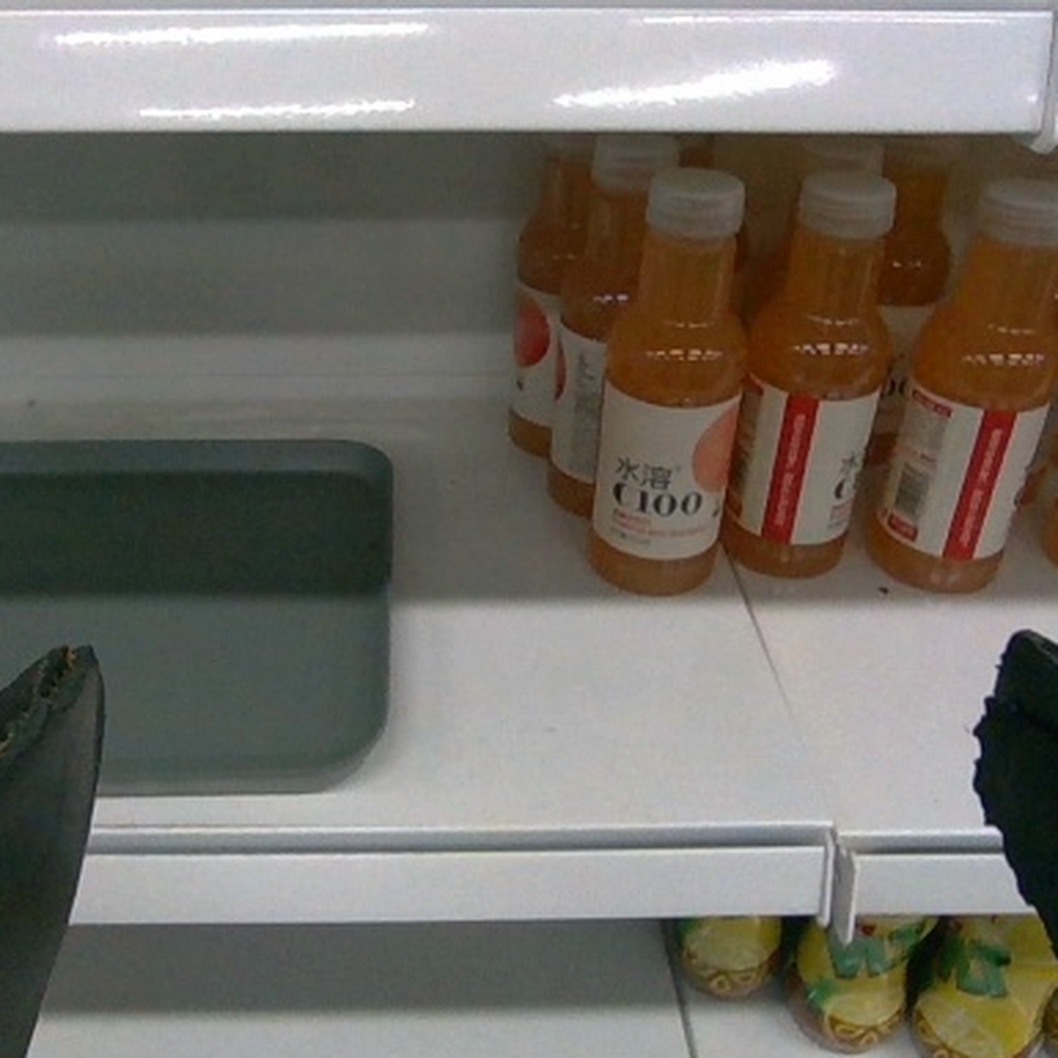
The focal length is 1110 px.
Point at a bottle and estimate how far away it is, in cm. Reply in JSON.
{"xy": [987, 364], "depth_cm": 48.6}
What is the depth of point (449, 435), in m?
0.656
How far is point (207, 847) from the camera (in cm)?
40.8
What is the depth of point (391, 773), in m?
0.430
